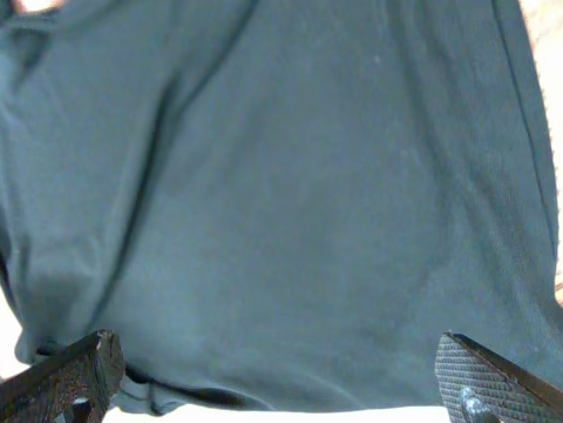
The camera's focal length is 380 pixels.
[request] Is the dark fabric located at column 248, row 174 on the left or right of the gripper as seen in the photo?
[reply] Left
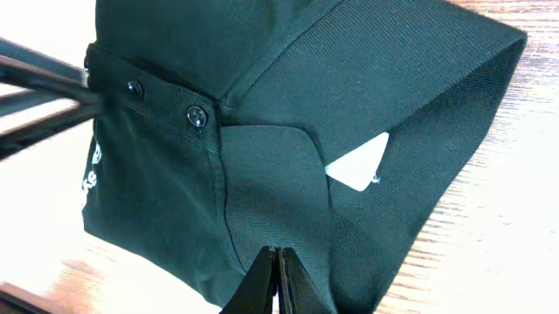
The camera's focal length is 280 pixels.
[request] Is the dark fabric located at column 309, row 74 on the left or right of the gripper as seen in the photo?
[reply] Right
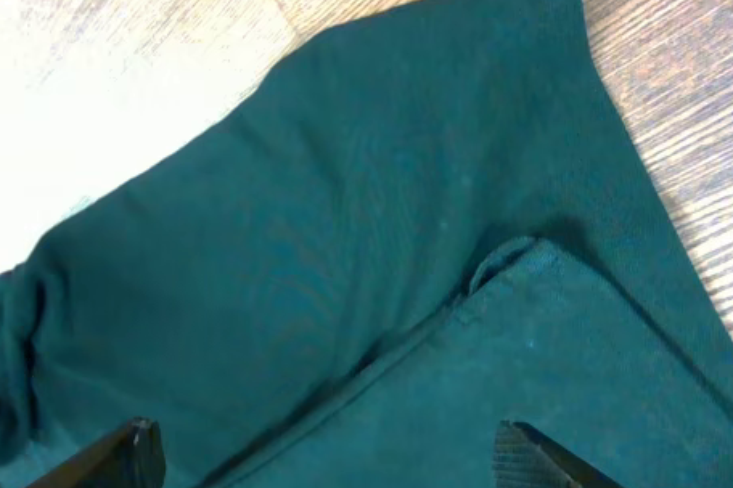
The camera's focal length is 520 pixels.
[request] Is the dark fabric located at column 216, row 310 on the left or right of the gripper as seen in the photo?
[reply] Left
